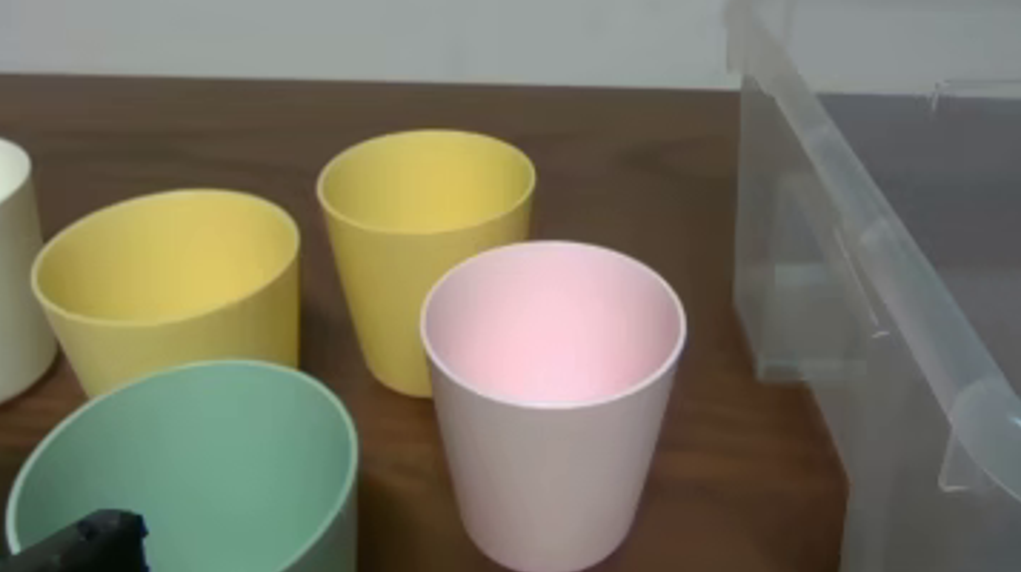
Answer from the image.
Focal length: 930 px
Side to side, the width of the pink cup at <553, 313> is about 65 millimeters.
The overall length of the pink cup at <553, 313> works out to 99 millimeters.
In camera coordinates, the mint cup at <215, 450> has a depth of 253 millimeters.
